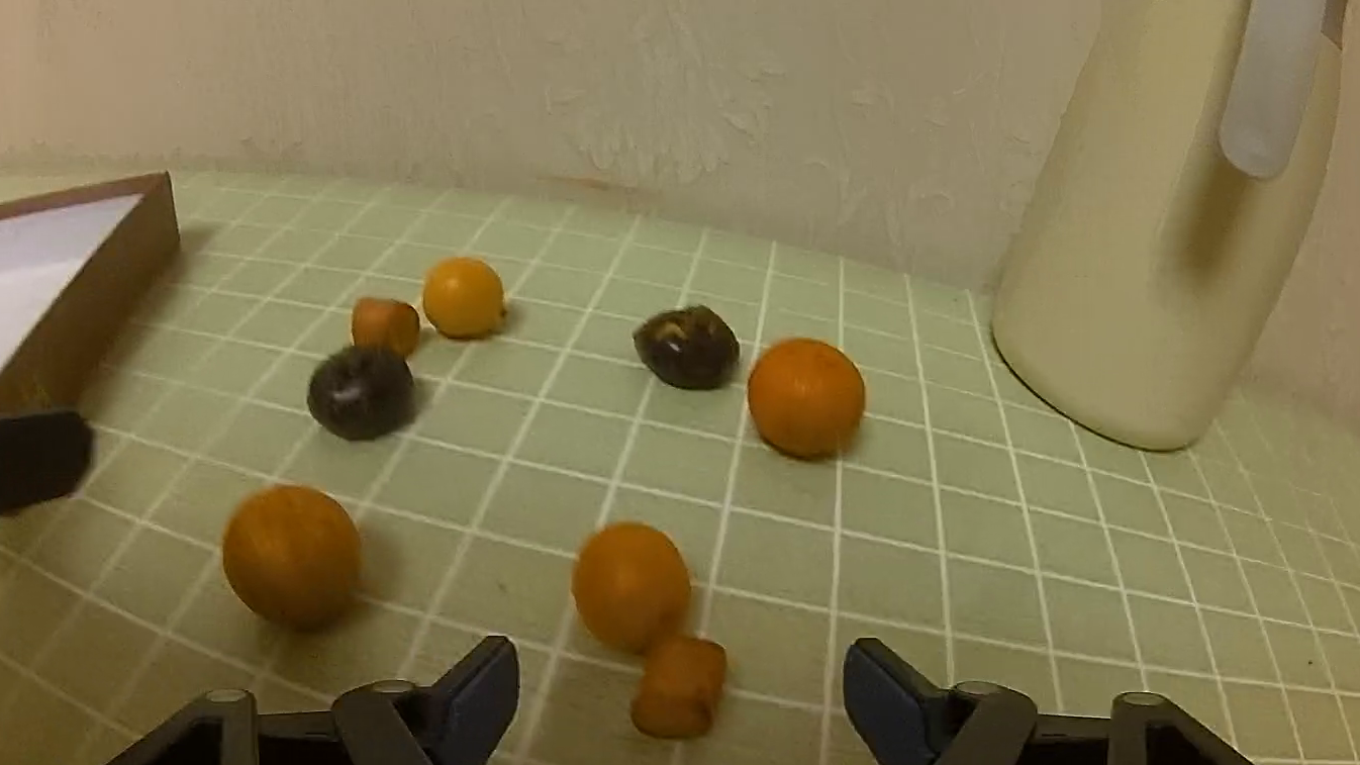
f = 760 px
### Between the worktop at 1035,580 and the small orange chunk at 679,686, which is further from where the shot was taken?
the worktop

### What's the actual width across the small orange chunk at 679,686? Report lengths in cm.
2 cm

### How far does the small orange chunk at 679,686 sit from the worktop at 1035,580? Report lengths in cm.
14 cm

